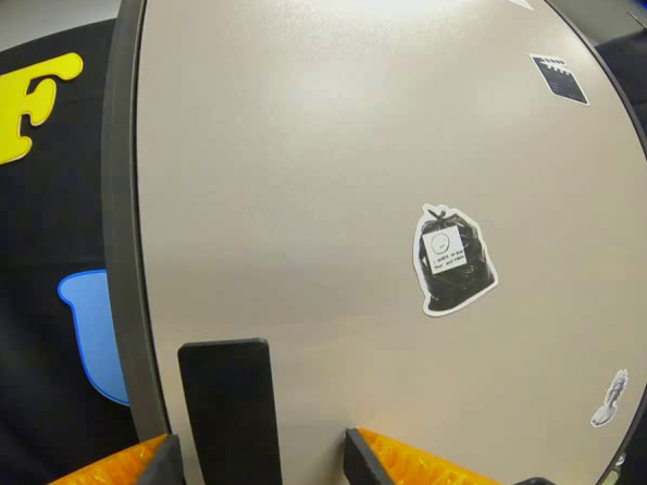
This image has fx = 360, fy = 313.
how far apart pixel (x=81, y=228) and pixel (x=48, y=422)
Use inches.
17.5 in.
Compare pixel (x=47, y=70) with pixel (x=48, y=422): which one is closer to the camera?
Pixel (x=48, y=422).
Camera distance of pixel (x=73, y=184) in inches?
20.6 in.
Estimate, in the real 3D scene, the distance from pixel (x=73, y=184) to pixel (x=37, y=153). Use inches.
5.0 in.
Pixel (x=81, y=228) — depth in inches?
20.5 in.
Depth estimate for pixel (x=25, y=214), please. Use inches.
19.3 in.
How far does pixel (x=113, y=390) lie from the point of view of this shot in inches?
19.0 in.
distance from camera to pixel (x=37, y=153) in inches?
19.9 in.
